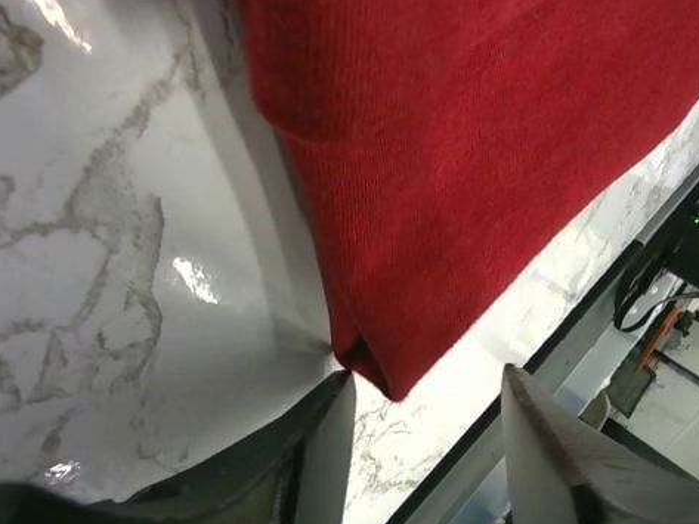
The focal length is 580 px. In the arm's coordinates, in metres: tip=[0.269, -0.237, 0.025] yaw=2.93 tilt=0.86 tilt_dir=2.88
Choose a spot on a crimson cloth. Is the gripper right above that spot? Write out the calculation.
Crimson cloth: pixel (454, 96)
Spot straight below the gripper: (369, 337)
Gap right in the image ≈ 0.017 m
Gap up in the image ≈ 0.070 m
Image right, in the arm's axes = (cos(yaw), sin(yaw)) = (cos(2.93), sin(2.93)) = (-0.978, 0.210)
Image up, in the arm's axes = (-sin(yaw), cos(yaw)) = (-0.210, -0.978)
Move = gap right · image right + gap up · image up = 0.017 · (-0.978, 0.210) + 0.070 · (-0.210, -0.978) = (-0.031, -0.065) m
Target = tip + move = (0.269, -0.237) + (-0.031, -0.065) = (0.238, -0.302) m
Length of the move = √((-0.031)² + (-0.065)²) = 0.072 m
Lined up (within 0.02 m)? 0.072 ≥ 0.02, so no
